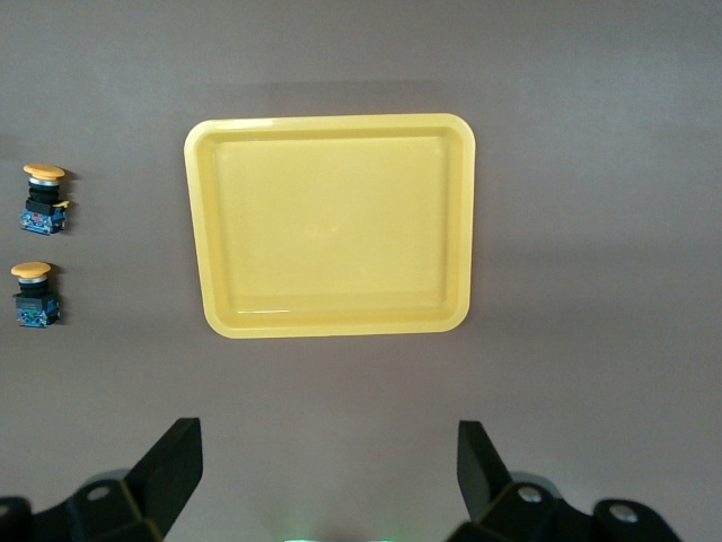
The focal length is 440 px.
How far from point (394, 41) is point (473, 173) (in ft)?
0.57

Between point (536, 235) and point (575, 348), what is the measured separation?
17.1cm

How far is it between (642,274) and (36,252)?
78.4 cm

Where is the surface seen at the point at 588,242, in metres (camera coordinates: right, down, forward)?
(0.287, -0.039, 0.555)

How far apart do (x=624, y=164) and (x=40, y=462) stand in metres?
0.90

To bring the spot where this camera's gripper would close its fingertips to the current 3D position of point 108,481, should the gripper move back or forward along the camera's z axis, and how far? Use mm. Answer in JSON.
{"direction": "back", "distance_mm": 52}

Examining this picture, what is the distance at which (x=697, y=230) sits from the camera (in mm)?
553

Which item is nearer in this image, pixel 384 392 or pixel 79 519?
pixel 79 519

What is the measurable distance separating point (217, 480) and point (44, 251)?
0.40 m

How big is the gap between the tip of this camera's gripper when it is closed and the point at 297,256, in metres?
0.41

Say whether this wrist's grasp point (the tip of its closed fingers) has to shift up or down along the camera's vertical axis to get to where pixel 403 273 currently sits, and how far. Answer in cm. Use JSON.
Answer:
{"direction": "up", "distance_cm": 5.8}

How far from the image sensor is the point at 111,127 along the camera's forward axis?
0.51m

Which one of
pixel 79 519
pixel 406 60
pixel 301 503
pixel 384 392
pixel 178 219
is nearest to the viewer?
pixel 79 519

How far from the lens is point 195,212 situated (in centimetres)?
51.3

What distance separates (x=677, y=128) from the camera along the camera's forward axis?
52.0 centimetres

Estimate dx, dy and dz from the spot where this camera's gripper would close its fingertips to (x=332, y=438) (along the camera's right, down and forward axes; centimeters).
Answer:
(-3.5, 17.8, 46.1)

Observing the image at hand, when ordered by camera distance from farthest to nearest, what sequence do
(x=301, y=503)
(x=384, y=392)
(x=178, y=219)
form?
(x=301, y=503) > (x=384, y=392) > (x=178, y=219)

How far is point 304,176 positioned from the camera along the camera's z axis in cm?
52.9

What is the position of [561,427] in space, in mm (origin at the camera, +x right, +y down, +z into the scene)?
(284, 222, 624)

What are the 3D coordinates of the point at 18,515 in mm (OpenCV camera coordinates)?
(-79, 55, 99)

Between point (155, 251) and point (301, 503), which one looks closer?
point (155, 251)

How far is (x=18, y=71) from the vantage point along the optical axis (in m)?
0.49

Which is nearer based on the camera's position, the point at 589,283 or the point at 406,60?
the point at 406,60

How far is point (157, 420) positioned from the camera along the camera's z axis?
0.61 m

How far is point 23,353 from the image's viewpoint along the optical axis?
1.926ft

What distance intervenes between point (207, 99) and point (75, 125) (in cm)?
16.2

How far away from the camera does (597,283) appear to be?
1.867ft
